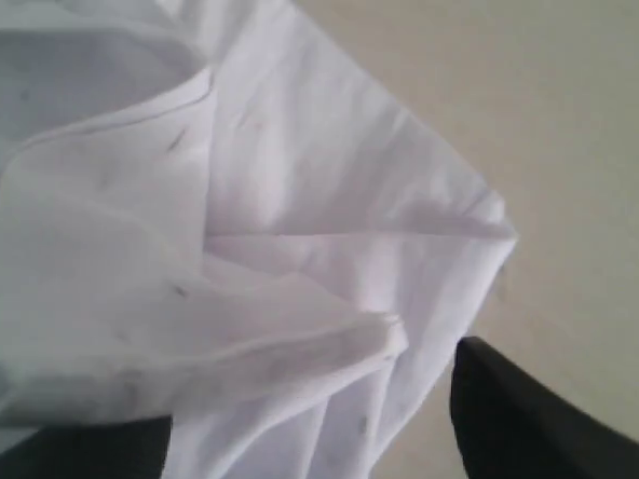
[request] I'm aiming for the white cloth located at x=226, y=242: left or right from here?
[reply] Left, that's it.
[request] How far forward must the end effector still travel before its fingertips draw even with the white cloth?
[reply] About 6.2 cm along the axis.
